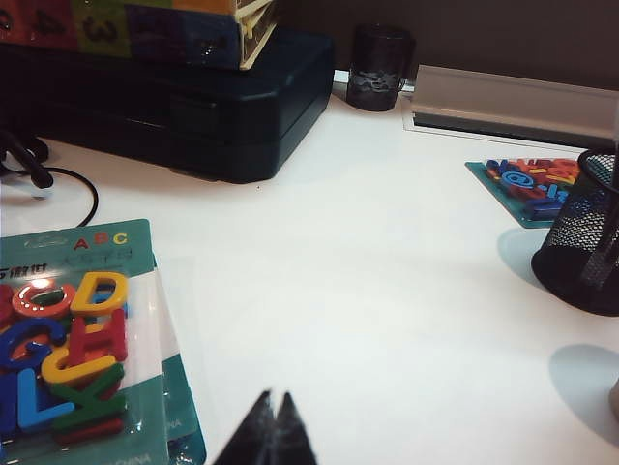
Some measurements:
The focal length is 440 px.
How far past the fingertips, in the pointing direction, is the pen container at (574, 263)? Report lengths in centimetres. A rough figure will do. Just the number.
22
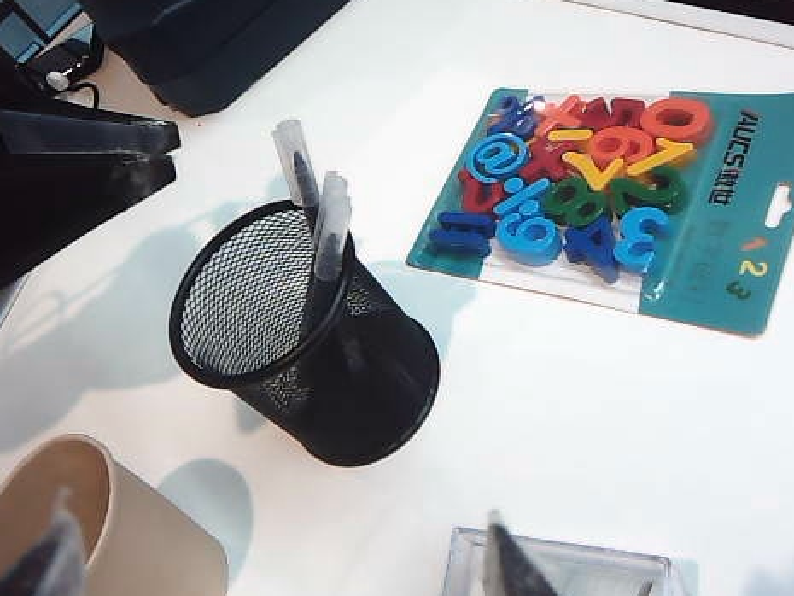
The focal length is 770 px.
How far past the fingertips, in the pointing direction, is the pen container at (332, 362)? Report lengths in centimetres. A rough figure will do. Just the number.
17
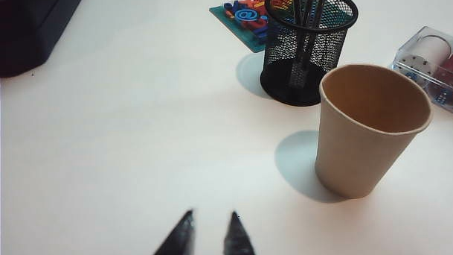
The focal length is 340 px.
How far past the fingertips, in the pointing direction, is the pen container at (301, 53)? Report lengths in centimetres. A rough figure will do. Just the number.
23
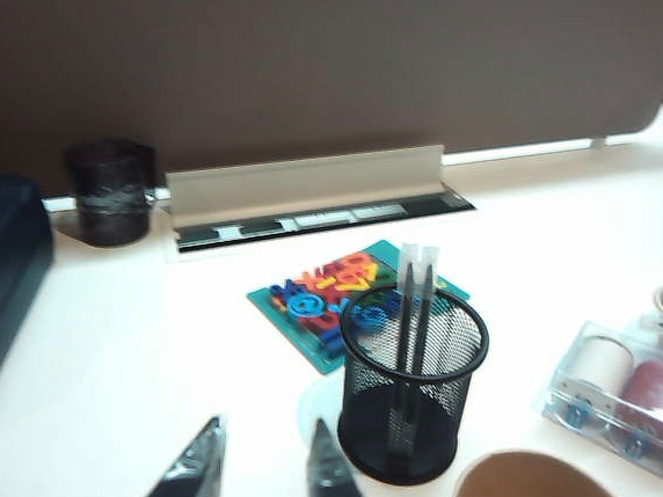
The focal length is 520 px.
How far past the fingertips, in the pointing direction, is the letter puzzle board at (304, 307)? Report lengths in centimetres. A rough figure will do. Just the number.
32
